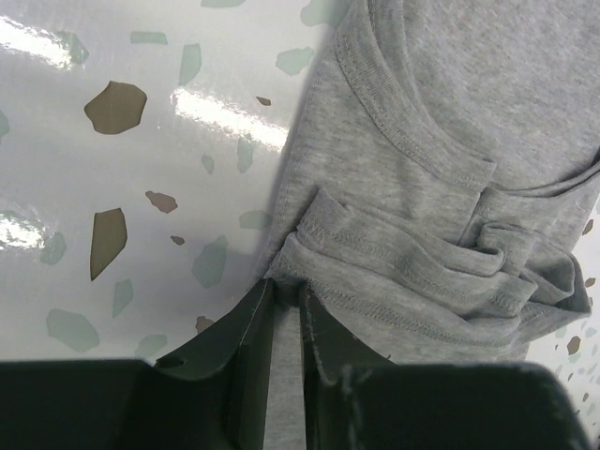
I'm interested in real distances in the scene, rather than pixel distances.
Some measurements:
Distance of pixel [4, 196] relative to pixel [285, 91]?
9.7 centimeters
Depth of pixel [160, 309] from the viewer?
14.1 centimeters
closer one? pixel [341, 352] / pixel [567, 371]
Pixel [341, 352]
